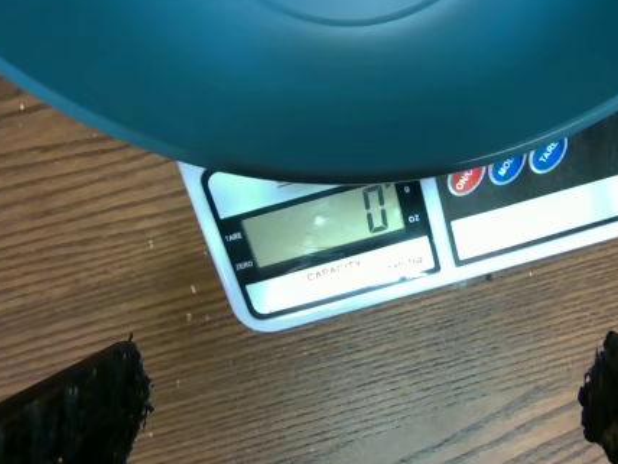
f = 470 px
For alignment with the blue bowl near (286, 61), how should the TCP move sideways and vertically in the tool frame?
Shift it 2.4 cm left and 5.1 cm up.
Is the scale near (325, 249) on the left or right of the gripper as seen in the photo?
Left, judging by the image.
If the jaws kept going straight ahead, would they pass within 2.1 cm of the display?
yes
